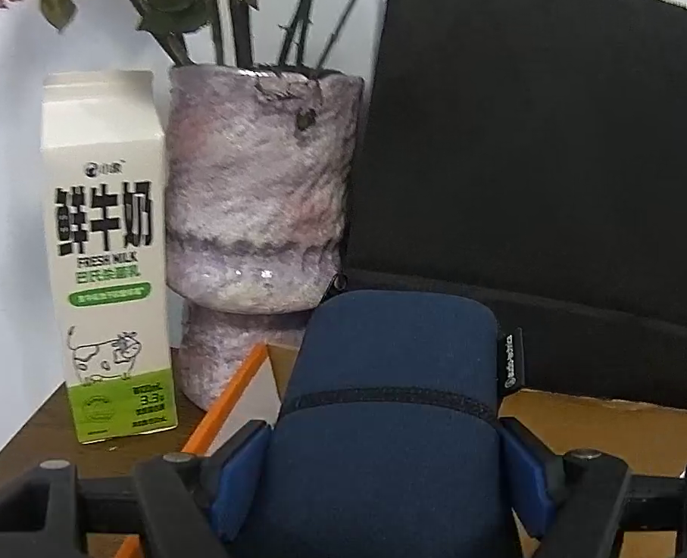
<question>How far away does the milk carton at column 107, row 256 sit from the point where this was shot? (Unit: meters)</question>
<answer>around 0.306 meters</answer>
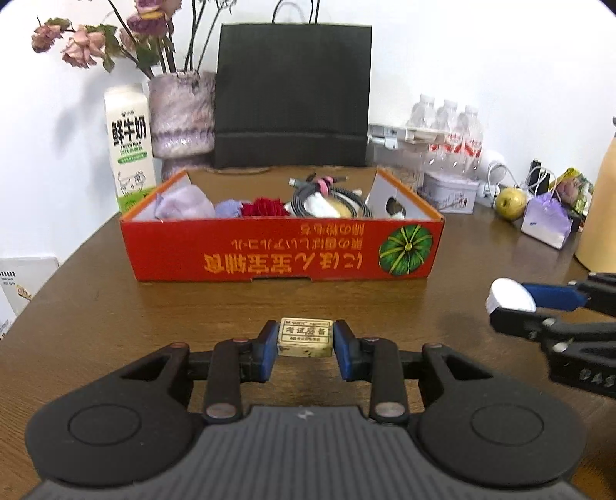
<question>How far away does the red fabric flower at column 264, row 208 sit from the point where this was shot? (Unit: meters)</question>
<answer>around 0.306 meters</answer>
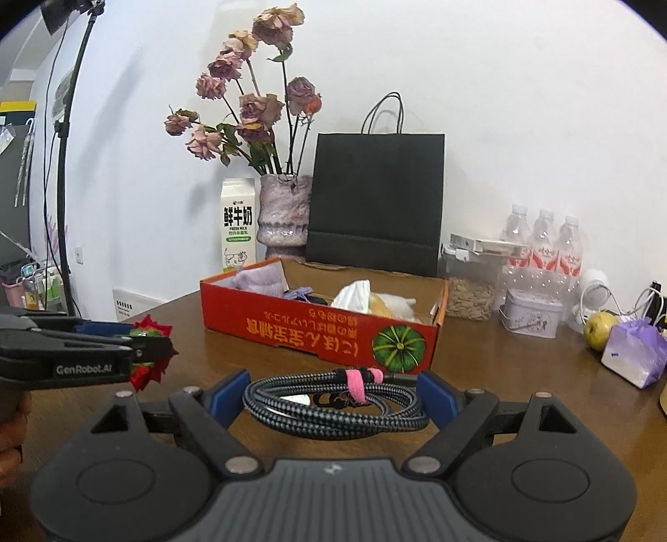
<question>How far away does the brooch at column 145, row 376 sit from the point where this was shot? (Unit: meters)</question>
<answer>around 0.196 meters</answer>
